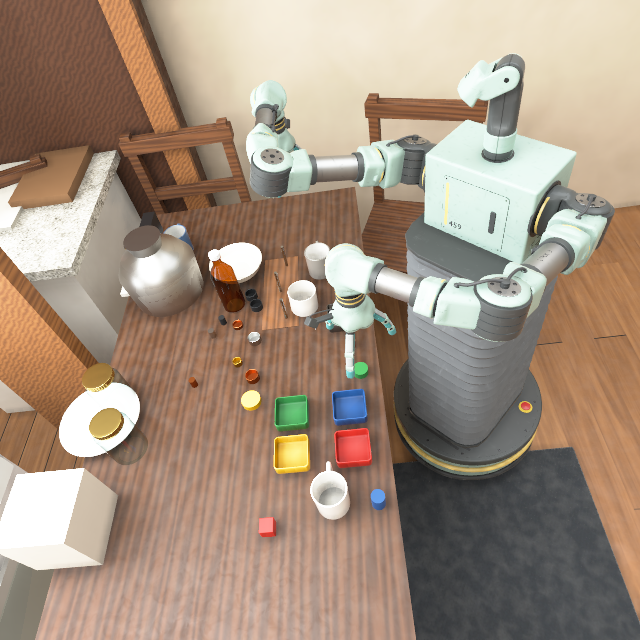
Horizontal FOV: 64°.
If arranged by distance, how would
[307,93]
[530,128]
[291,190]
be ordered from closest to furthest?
[291,190], [307,93], [530,128]

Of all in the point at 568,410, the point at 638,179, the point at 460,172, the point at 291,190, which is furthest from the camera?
the point at 638,179

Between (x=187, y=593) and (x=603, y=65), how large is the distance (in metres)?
2.524

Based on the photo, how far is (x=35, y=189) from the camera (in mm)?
1954

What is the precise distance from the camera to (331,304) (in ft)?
5.253

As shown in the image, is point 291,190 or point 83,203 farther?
point 83,203

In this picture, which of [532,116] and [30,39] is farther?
[532,116]

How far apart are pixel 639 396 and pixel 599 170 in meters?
1.204

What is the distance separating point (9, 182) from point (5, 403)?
1.064 m

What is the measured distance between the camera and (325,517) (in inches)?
47.94

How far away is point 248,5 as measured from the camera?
6.423 feet

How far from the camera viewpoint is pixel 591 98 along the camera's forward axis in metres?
2.301

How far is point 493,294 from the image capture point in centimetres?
81.2

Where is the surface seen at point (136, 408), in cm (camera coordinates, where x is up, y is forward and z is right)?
(-25.9, 148.1, -53.7)

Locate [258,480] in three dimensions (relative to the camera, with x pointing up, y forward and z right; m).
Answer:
(-0.414, 1.308, -0.159)

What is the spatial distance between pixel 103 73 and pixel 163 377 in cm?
119.2

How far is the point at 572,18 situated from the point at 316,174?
160.1 centimetres

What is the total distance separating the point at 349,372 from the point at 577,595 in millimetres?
1271

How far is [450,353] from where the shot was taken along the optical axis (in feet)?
4.722

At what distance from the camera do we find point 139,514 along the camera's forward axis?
1.295m

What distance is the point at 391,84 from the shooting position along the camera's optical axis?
7.274 ft

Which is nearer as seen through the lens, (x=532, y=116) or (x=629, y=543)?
(x=629, y=543)

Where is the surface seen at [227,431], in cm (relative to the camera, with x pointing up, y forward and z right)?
(-31.1, 141.0, -25.8)
